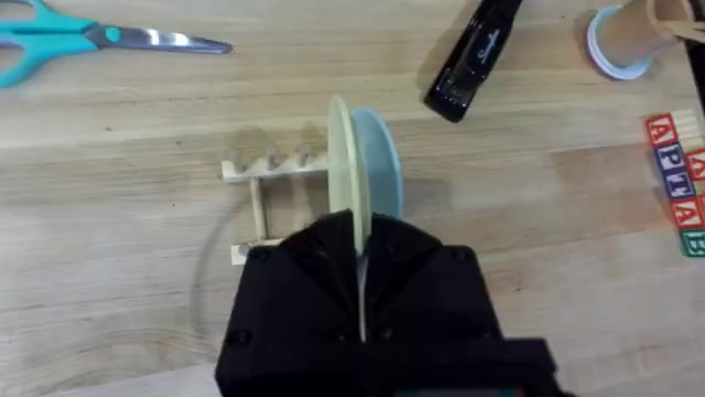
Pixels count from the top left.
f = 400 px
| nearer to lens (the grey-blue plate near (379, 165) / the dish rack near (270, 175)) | The grey-blue plate. |
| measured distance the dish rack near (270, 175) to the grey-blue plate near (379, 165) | 4.8 inches. |
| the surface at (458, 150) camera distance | 15.2 inches. |
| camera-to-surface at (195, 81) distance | 13.5 inches. |
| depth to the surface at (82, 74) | 12.8 inches. |
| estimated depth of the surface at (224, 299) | 12.6 inches. |
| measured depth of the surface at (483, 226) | 14.8 inches. |
